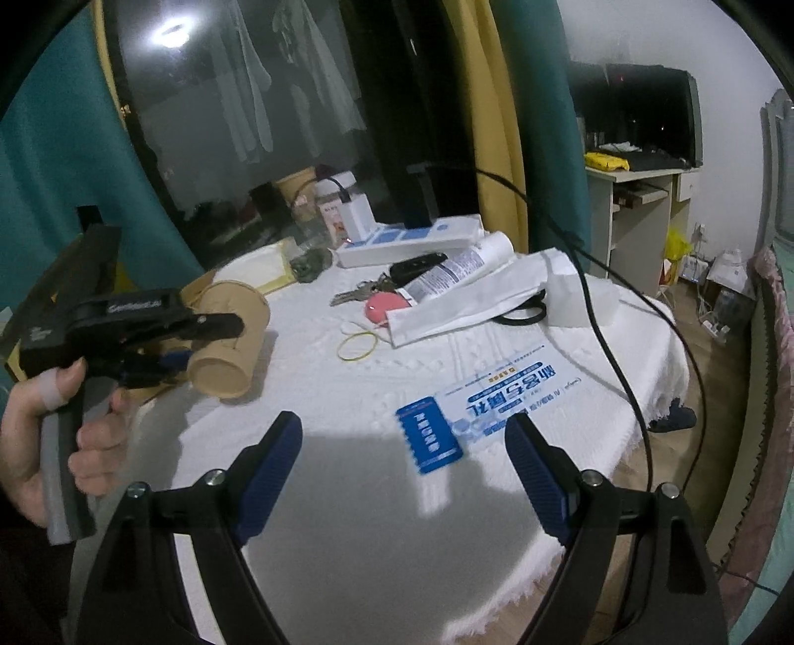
Operator: Quick check: how far is the blue card at (434, 444) from the cup at (222, 366) (inches)? Round it. Answer in JSON.
Robot: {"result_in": 7}
Operator: Before I do anything, I need to know how wide the blue card at (434, 444) is. Give it in inches. Round it. Answer in JSON.
Robot: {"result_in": 1}
Operator: Depth of the blue card at (434, 444) from the viewer (inches)? Round it. Answer in JSON.
Robot: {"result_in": 7}
